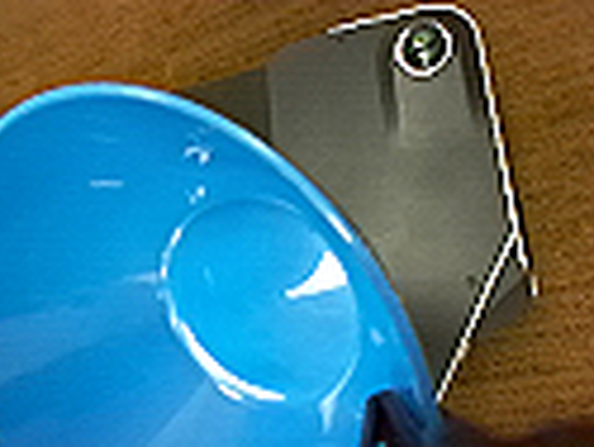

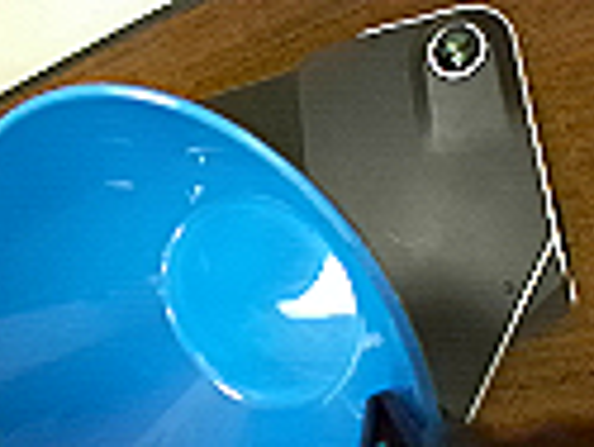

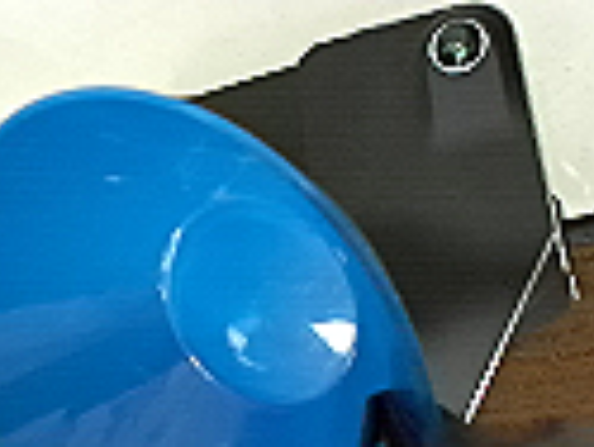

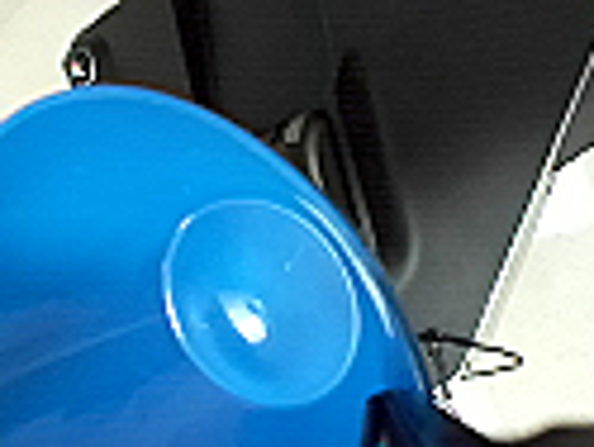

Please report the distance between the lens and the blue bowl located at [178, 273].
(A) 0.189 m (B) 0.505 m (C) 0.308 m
A
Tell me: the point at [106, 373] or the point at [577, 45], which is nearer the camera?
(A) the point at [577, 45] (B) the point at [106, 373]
B
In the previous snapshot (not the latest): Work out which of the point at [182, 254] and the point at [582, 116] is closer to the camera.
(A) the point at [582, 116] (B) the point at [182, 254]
B
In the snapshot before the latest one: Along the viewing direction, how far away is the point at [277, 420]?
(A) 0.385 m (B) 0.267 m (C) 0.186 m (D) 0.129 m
C
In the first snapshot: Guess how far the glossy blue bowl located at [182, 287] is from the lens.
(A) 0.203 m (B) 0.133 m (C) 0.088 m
A
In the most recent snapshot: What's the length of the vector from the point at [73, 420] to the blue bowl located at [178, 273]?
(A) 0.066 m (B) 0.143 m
A
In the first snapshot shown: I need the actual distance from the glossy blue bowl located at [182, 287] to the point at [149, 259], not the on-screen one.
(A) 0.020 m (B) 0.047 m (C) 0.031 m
A
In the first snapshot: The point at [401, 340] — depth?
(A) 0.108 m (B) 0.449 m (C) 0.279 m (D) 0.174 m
A
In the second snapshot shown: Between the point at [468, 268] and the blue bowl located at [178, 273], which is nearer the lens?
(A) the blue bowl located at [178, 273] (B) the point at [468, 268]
A
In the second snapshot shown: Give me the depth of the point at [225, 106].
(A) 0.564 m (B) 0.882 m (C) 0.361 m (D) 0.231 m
A
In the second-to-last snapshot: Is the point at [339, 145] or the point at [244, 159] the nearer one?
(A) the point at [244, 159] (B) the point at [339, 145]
A
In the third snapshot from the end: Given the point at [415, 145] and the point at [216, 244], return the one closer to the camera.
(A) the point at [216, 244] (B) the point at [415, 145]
A
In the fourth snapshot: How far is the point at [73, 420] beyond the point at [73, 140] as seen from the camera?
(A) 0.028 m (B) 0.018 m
A
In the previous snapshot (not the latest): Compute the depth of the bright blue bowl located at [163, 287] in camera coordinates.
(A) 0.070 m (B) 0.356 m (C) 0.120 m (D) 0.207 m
D
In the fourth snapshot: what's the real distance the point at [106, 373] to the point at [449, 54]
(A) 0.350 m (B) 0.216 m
A
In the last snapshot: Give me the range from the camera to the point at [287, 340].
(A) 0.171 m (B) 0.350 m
A
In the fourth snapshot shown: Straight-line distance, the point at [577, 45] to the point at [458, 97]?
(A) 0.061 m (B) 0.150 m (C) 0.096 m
C
